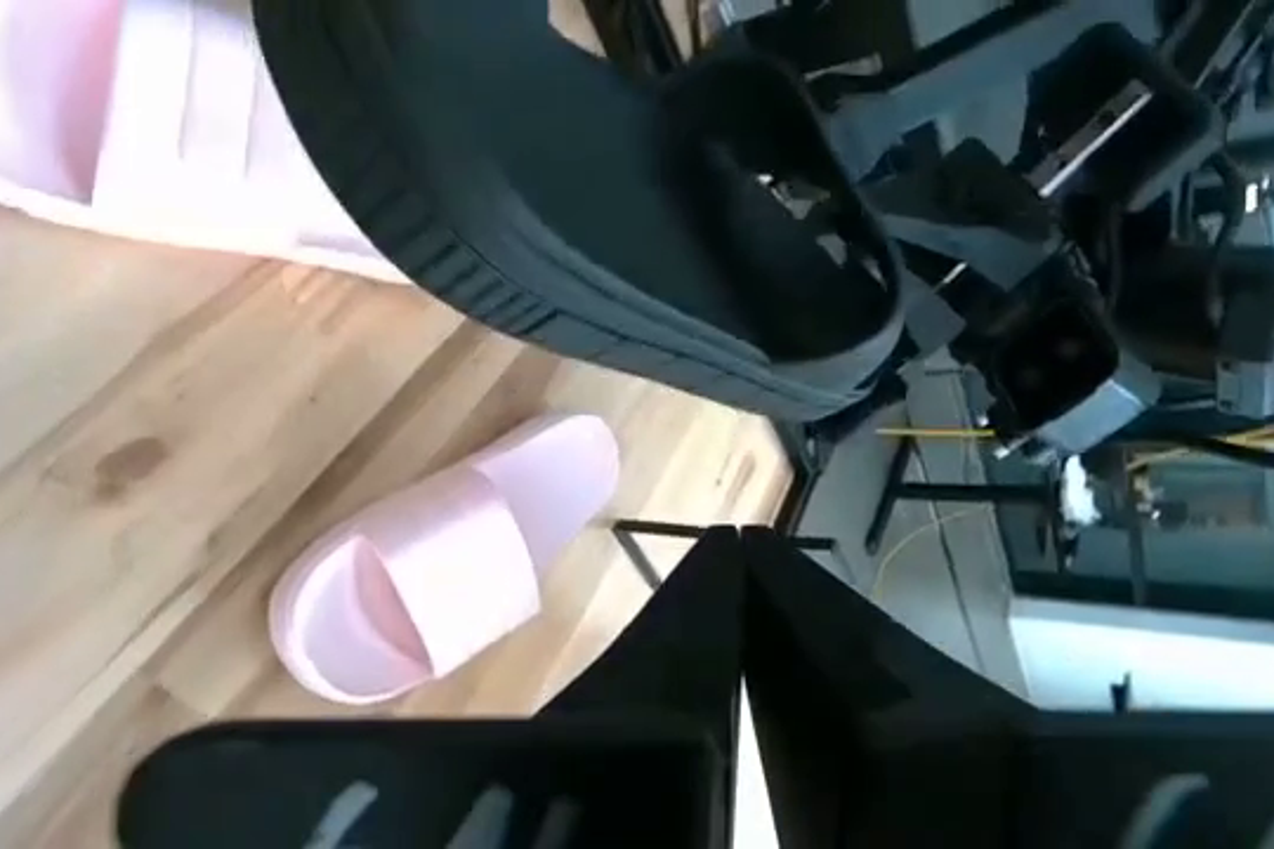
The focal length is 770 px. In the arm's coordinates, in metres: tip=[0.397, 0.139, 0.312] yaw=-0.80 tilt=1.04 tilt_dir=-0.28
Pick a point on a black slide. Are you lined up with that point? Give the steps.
Black slide: at (449, 154)
Where the gripper would land if lowered vertically: (6, 514)
Error right in the picture ≈ -0.019 m, after correcting for the viewing angle (in raw pixels, the point is right of the landing spot)
Error up in the picture ≈ 0.064 m
Picture right, in the arm's axes = (cos(yaw), sin(yaw)) = (cos(-0.80), sin(-0.80)) = (0.697, -0.717)
Picture up, in the arm's axes = (-sin(yaw), cos(yaw)) = (0.717, 0.697)
Move = error right × picture right + error up × picture up = -0.019 × (0.697, -0.717) + 0.064 × (0.717, 0.697) = (0.033, 0.058) m
Target = tip + move = (0.397, 0.139) + (0.033, 0.058) = (0.430, 0.197) m
Distance to move = √(0.033² + 0.058²) = 0.067 m
Lined up (within 0.02 m)? 0.067 ≥ 0.02, so no
